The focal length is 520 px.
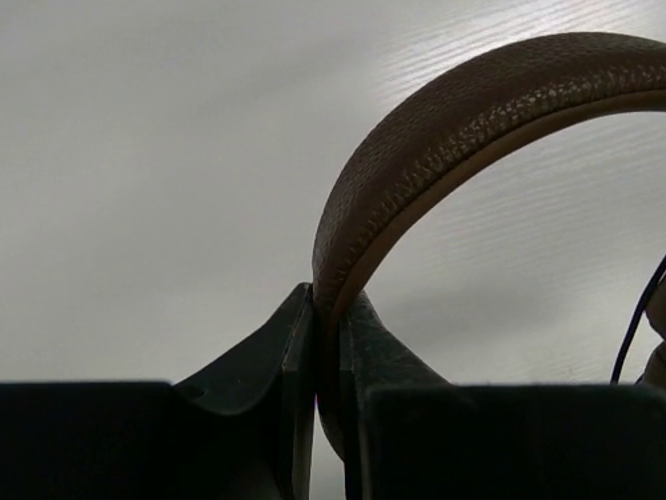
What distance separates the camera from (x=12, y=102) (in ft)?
1.221

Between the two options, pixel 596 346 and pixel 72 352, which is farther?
pixel 72 352

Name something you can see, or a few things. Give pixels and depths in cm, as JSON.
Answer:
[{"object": "brown headband", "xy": [493, 110], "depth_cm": 9.9}]

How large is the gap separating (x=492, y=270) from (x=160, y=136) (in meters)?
0.239

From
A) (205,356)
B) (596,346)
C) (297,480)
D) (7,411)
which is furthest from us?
(205,356)

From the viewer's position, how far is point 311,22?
0.342 m

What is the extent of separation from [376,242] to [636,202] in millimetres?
276

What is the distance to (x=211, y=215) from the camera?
0.353 m

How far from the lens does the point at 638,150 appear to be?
314mm

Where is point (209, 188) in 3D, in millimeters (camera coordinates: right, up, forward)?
(-83, 41, 353)

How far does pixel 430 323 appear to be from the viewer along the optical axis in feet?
1.097

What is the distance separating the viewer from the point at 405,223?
0.105 metres

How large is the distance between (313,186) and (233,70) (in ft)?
0.315

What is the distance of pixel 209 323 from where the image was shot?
35.4 centimetres

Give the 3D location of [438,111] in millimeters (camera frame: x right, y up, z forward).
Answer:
(22, 29, 107)

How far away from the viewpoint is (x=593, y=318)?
0.320 metres

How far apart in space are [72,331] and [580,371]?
33.9 cm

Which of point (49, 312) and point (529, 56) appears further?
point (49, 312)
